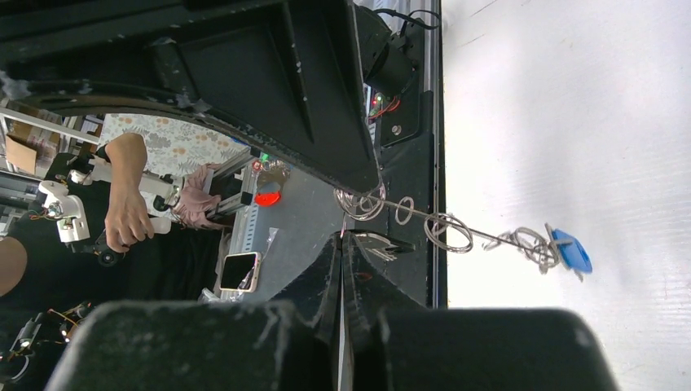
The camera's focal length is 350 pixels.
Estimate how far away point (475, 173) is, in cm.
38.3
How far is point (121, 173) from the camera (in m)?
0.837
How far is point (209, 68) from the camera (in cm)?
11.4
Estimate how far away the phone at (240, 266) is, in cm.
73.7
